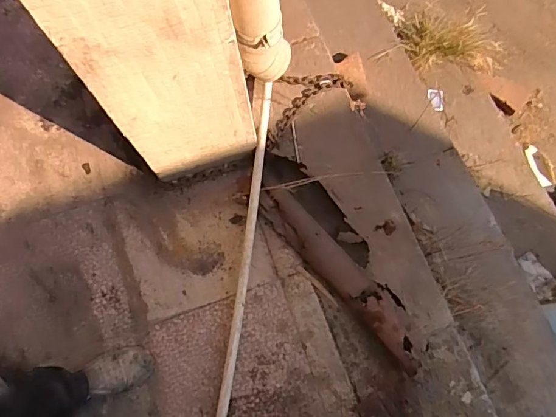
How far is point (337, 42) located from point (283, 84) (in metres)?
0.341

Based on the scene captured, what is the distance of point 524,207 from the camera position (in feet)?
5.188

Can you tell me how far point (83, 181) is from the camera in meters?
1.366

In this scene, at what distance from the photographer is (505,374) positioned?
1288 mm

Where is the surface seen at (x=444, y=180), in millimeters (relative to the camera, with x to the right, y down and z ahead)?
(551, -93, 1504)

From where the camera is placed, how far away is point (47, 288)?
1277mm

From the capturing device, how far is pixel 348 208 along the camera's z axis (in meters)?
1.296

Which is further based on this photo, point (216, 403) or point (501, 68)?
point (501, 68)

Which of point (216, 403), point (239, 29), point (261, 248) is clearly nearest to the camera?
point (239, 29)

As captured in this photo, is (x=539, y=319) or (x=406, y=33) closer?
(x=539, y=319)

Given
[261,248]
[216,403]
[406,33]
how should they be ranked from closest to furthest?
[216,403] → [261,248] → [406,33]

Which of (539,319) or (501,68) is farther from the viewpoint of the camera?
(501,68)

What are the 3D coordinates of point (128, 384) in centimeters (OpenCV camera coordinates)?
(-37.5, 44.0, 113.9)

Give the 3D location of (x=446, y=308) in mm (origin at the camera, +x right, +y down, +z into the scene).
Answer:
(444, 264, 1203)

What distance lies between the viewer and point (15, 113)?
1481 millimetres

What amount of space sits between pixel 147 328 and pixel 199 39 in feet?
2.515

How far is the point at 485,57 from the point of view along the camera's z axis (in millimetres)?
1799

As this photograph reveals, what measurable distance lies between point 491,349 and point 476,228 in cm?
34.8

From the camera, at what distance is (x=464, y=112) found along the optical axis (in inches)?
67.75

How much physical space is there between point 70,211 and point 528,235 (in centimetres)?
147.5

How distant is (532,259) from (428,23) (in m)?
0.967

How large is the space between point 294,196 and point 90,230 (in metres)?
0.597

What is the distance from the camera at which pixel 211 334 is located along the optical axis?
47.36 inches
